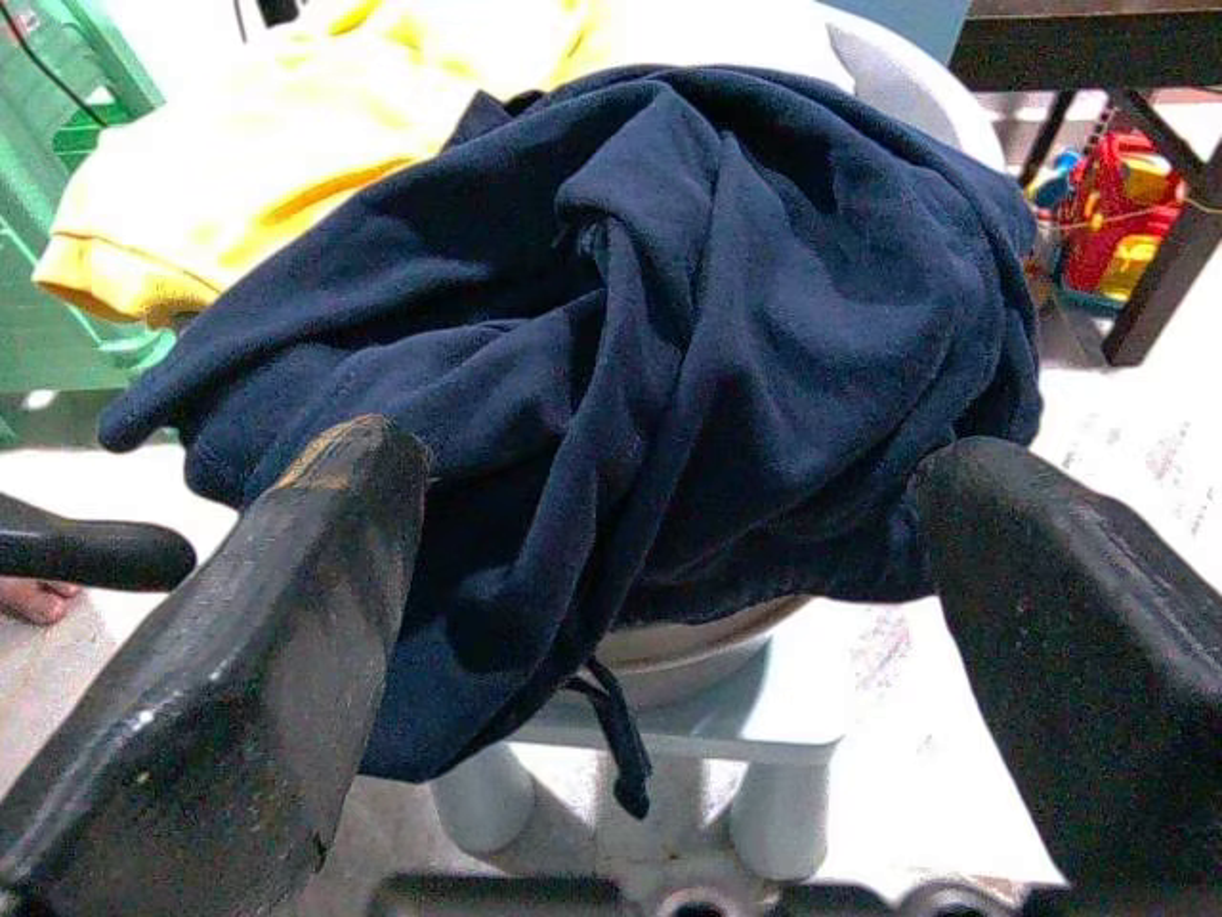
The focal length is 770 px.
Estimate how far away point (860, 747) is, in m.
0.71
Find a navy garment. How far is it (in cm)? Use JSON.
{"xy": [676, 316], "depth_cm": 18.0}
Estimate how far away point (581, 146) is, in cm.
21.3
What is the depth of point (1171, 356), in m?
0.99
